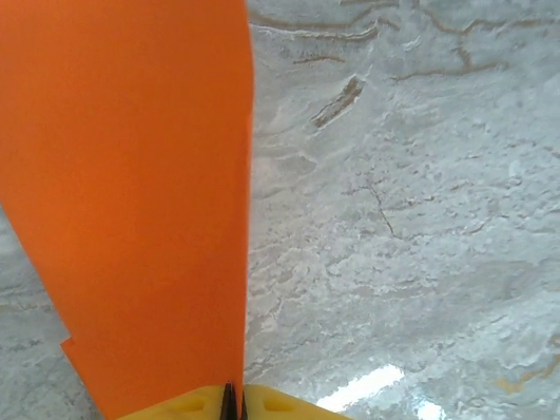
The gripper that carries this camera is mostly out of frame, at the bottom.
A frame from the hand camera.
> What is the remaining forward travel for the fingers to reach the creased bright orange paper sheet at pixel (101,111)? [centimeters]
Approx. 6.2 centimeters
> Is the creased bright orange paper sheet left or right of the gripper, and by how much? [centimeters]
Left: 4.0 centimeters
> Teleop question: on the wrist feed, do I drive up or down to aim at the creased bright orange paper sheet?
Up
